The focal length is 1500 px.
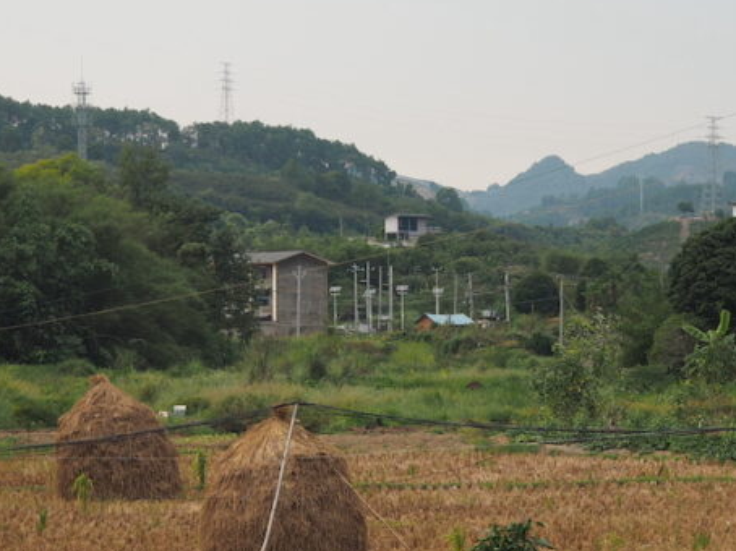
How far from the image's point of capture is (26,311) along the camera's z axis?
5491 cm

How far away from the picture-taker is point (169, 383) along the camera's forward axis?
4761 cm

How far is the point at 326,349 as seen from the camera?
62148 mm

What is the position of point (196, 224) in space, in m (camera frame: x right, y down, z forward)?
(-8.16, -2.43, 72.63)

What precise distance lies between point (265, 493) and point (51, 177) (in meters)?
59.7

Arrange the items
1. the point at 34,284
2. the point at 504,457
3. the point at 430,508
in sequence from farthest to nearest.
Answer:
1. the point at 34,284
2. the point at 504,457
3. the point at 430,508

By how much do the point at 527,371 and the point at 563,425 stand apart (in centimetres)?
1769

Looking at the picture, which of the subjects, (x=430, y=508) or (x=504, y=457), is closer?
(x=430, y=508)

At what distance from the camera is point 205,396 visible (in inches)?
1684

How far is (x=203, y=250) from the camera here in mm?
69439

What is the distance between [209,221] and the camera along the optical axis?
243 ft

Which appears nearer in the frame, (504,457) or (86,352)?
(504,457)

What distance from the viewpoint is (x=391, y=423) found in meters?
39.2

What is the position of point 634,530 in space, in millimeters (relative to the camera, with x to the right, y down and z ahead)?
(3580, 3431, 19917)

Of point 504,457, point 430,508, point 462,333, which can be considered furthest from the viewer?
point 462,333

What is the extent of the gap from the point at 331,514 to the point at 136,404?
7.72 meters

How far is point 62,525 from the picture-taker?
20.9m

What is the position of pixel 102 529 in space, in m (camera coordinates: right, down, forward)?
(-3.56, 3.43, 20.44)

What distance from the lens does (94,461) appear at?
23983 mm

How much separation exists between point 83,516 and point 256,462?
529cm

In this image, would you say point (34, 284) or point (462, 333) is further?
point (462, 333)

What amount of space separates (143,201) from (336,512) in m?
59.1

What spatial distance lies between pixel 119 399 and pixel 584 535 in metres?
8.43
